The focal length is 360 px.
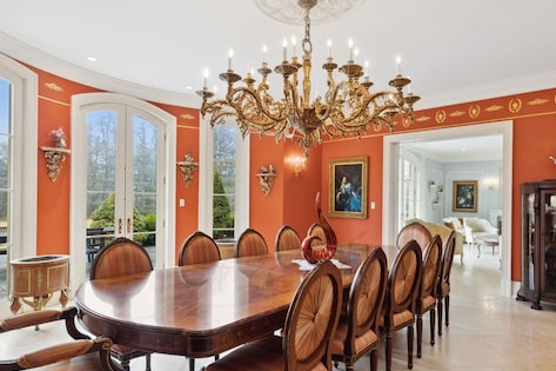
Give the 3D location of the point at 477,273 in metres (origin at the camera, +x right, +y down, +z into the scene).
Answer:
(3.42, 1.51, 5.97)

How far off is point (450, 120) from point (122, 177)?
454cm

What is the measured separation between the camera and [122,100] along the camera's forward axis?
4.81m

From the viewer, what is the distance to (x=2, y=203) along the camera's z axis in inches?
145

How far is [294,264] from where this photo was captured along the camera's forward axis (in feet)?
9.63

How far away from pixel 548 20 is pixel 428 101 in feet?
7.46

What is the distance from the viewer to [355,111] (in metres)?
2.68

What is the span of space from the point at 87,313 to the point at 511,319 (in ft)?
12.9

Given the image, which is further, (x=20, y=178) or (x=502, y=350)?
(x=20, y=178)

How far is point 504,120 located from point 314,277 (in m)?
4.21

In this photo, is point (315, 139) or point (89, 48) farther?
point (89, 48)

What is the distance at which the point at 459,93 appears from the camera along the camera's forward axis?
4834 millimetres

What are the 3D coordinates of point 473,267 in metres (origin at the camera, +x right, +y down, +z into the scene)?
(3.64, 1.54, 6.52)

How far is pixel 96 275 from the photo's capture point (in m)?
2.43

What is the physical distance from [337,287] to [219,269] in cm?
129

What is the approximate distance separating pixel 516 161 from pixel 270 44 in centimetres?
339

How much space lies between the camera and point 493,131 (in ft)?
15.1

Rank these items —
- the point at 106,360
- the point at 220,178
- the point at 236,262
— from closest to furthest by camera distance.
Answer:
the point at 106,360
the point at 236,262
the point at 220,178

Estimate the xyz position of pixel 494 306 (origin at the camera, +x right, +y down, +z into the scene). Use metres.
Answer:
(2.54, 1.42, 4.08)

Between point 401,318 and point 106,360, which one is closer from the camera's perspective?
point 106,360

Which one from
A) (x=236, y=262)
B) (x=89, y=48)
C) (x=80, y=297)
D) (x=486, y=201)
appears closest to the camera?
(x=80, y=297)

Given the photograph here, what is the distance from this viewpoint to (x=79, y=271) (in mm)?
4362

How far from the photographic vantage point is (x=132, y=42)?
11.6ft
